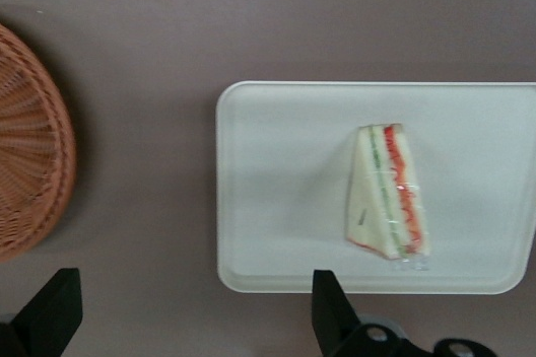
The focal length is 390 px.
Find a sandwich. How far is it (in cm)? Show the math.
Position in the image: (388, 193)
Edge pixels: (372, 125), (389, 258)
Size in pixels = √((389 - 372)² + (258 - 125)²) = 134 px
Actual size ≈ 14.5 cm
Depth = focal length × actual size / size in pixels = 390 × 14.5 / 134 = 42.2 cm
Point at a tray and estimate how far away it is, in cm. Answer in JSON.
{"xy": [278, 195], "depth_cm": 46.8}
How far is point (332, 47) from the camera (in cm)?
41.9
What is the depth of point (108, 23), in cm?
41.9
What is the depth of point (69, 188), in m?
0.42
